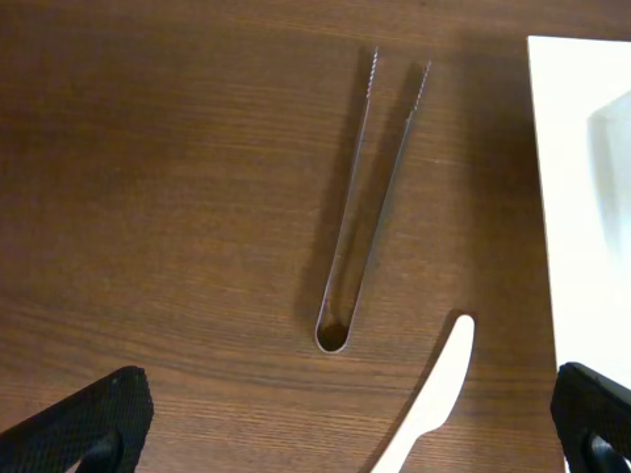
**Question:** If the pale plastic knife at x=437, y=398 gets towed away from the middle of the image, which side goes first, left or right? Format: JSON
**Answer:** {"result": "right"}

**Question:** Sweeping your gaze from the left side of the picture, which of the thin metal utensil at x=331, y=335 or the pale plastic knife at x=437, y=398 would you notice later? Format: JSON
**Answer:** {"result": "the pale plastic knife"}

